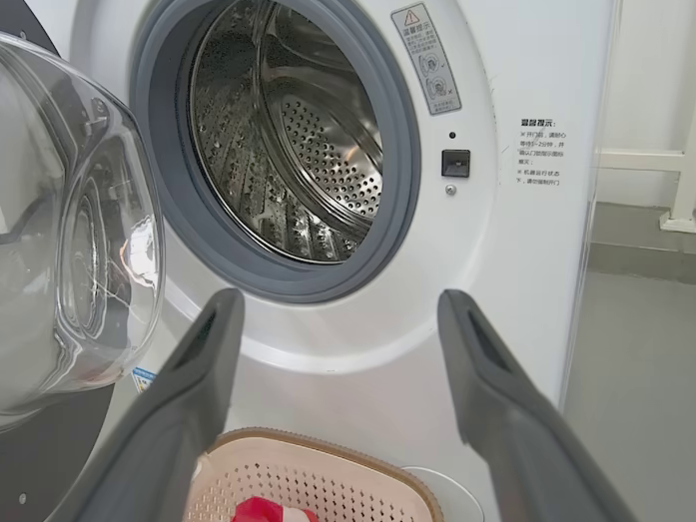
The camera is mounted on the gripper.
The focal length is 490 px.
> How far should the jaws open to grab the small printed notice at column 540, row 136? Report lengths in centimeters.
approximately 3.2 centimeters
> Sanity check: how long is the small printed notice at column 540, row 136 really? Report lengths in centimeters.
approximately 4.6 centimeters
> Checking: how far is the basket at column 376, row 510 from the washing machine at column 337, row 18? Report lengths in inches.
approximately 19.6 inches
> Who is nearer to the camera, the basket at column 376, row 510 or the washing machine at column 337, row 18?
the washing machine
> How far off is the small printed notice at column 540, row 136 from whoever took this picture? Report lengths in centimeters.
approximately 33.3 centimeters
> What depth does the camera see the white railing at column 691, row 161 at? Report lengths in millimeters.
approximately 1047 millimeters
